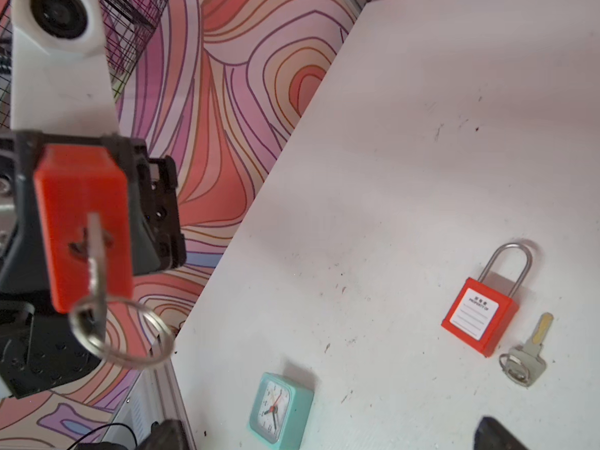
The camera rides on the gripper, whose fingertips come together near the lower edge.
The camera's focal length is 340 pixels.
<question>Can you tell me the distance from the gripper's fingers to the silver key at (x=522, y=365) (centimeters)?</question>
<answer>21.3 centimeters</answer>
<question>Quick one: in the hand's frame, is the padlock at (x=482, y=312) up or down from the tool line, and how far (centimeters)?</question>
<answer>7.7 centimeters down</answer>
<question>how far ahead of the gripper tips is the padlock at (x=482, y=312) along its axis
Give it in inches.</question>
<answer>5.9 inches</answer>
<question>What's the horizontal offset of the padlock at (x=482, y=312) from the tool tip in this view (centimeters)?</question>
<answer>12.7 centimeters right</answer>
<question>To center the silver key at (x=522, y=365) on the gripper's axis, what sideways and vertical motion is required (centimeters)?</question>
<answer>14.7 centimeters right; 9.7 centimeters down</answer>
